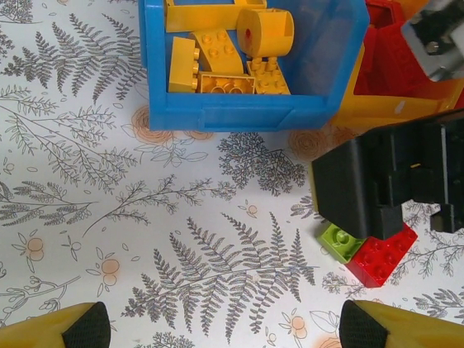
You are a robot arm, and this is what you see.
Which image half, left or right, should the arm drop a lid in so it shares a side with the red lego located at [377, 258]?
right

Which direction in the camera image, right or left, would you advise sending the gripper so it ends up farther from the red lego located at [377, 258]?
left

